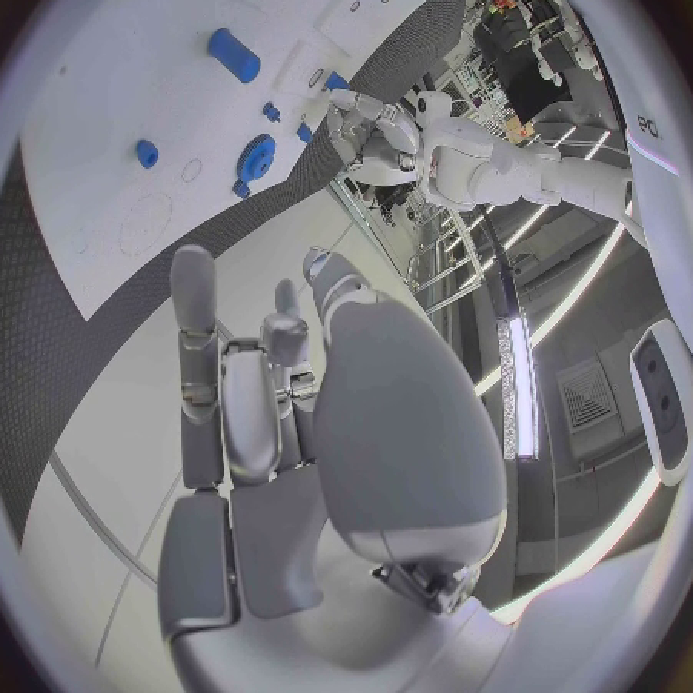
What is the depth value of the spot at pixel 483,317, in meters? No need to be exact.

2.49 m.

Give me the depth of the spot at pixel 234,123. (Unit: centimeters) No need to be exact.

15 cm.

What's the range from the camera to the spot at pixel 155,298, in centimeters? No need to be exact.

24 cm.

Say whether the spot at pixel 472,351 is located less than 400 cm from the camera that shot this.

Yes.

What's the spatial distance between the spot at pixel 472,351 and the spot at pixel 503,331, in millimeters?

2175 mm.

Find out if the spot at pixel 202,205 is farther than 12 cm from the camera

Yes.

